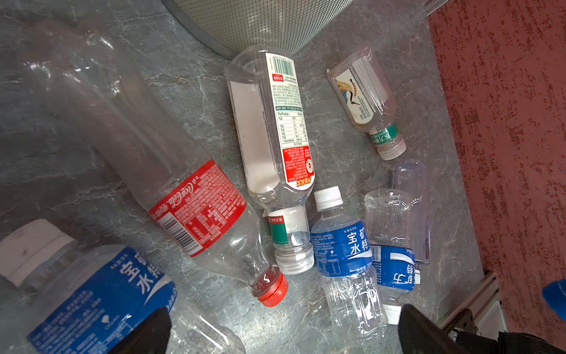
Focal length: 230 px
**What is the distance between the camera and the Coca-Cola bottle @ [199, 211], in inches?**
6.5in.

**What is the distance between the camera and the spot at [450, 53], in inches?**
26.6in.

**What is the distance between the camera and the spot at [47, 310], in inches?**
4.6in.

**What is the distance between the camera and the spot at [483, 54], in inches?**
24.2in.

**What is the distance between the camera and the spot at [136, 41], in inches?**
8.7in.

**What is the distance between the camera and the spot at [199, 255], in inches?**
6.8in.

